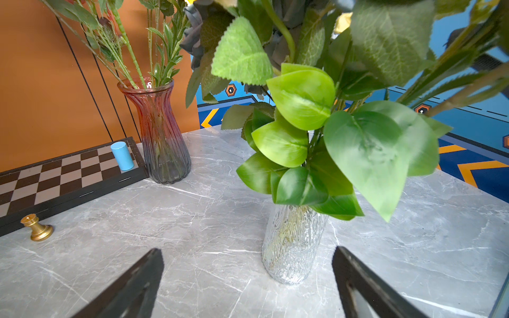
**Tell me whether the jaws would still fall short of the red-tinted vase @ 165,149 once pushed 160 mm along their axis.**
Yep.

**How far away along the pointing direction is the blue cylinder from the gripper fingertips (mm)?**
290 mm.

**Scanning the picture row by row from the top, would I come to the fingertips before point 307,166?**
Nope.

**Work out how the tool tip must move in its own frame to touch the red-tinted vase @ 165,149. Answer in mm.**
188 mm left, 80 mm down, 300 mm forward.

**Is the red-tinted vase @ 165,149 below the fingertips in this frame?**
Nope.

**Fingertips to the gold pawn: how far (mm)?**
442 mm.

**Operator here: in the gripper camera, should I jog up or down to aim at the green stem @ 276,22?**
Up.

